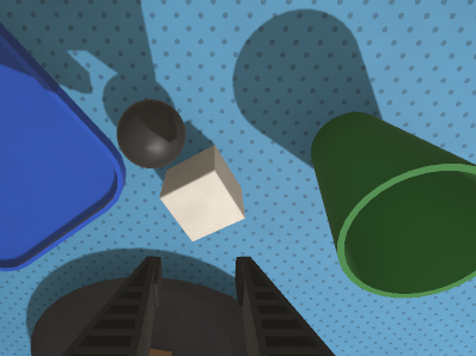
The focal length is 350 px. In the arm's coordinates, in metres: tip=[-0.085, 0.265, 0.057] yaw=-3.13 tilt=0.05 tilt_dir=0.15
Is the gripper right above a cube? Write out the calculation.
Cube: at (202, 194)
Where the gripper would land: (204, 185)
Error right in the image ≈ -0.001 m
Error up in the image ≈ -0.006 m
Image right, in the arm's axes = (cos(yaw), sin(yaw)) = (cos(-3.13), sin(-3.13)) = (-1.000, -0.012)
Image up, in the arm's axes = (-sin(yaw), cos(yaw)) = (0.012, -1.000)
Move = error right · image right + error up · image up = -0.001 · (-1.000, -0.012) + (-0.006) · (0.012, -1.000) = (0.001, 0.006) m
Target = tip + move = (-0.085, 0.265) + (0.001, 0.006) = (-0.084, 0.271) m
Distance to move = √(0.001² + 0.006²) = 0.006 m
Lined up (within 0.02 m)? 0.006 < 0.02, so yes
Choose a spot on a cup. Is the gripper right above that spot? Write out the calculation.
Cup: at (412, 215)
Where the gripper would land: (204, 185)
Error right in the image ≈ 0.120 m
Error up in the image ≈ -0.008 m
Image right, in the arm's axes = (cos(yaw), sin(yaw)) = (cos(-3.13), sin(-3.13)) = (-1.000, -0.012)
Image up, in the arm's axes = (-sin(yaw), cos(yaw)) = (0.012, -1.000)
Move = error right · image right + error up · image up = 0.120 · (-1.000, -0.012) + (-0.008) · (0.012, -1.000) = (-0.120, 0.007) m
Target = tip + move = (-0.085, 0.265) + (-0.120, 0.007) = (-0.205, 0.272) m
Distance to move = √((-0.120)² + 0.007²) = 0.120 m
Lined up (within 0.02 m)? 0.120 ≥ 0.02, so no
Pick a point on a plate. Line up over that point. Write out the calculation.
Plate: at (178, 330)
Where the gripper would land: (204, 185)
Error right in the image ≈ -0.024 m
Error up in the image ≈ -0.181 m
Image right, in the arm's axes = (cos(yaw), sin(yaw)) = (cos(-3.13), sin(-3.13)) = (-1.000, -0.012)
Image up, in the arm's axes = (-sin(yaw), cos(yaw)) = (0.012, -1.000)
Move = error right · image right + error up · image up = -0.024 · (-1.000, -0.012) + (-0.181) · (0.012, -1.000) = (0.022, 0.181) m
Target = tip + move = (-0.085, 0.265) + (0.022, 0.181) = (-0.063, 0.446) m
Distance to move = √(0.022² + 0.181²) = 0.182 m
Already lined up (within 0.02 m)? 0.182 ≥ 0.02, so no
